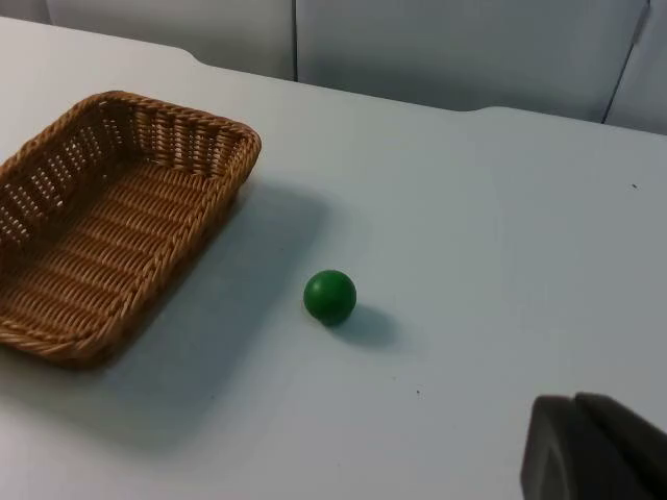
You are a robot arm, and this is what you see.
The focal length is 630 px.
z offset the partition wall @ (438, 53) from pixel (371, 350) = 287 mm.
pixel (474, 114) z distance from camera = 789 mm.
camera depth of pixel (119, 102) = 636 mm.
